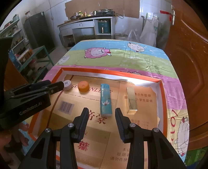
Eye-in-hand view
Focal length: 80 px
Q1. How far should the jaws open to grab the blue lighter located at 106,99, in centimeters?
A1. ~2.3 cm

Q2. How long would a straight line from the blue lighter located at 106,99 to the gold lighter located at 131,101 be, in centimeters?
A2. ~5.4 cm

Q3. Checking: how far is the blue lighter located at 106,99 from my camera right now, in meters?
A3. ~0.168 m

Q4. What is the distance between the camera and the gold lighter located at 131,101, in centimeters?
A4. ~15.6 cm

